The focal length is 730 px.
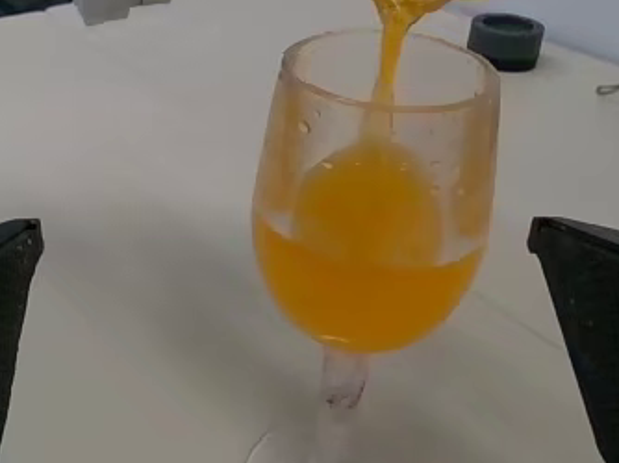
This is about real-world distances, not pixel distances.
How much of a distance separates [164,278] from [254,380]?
3.29 inches

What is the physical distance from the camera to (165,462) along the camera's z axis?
0.29m

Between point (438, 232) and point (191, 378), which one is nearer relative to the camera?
point (438, 232)

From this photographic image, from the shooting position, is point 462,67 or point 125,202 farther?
point 125,202

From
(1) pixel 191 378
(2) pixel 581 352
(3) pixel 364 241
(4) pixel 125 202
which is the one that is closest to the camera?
(2) pixel 581 352

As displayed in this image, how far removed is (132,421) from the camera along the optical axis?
1.011 feet

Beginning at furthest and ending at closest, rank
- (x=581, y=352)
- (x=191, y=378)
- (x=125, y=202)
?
1. (x=125, y=202)
2. (x=191, y=378)
3. (x=581, y=352)

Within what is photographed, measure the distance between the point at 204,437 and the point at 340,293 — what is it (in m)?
0.12

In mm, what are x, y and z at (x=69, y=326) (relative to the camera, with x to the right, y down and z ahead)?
(-116, 47, 348)

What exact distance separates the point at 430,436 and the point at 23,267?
0.842 ft

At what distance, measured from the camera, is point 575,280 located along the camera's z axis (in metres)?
0.10

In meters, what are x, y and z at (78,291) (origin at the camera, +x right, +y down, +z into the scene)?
(-0.119, 0.031, 0.369)

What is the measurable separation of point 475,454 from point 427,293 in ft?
0.41

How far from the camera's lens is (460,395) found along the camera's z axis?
34.2 centimetres

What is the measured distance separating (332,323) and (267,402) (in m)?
0.11

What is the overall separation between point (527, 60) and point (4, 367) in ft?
2.17

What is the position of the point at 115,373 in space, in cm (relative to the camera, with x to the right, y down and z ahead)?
(-8.8, 6.4, 32.8)

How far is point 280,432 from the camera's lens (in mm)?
313

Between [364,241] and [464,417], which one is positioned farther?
[464,417]

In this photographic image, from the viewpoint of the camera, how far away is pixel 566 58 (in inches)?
28.10

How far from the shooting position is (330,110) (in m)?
0.20

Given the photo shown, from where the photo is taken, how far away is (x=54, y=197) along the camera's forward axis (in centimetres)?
43.8

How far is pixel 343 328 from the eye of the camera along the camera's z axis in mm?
225
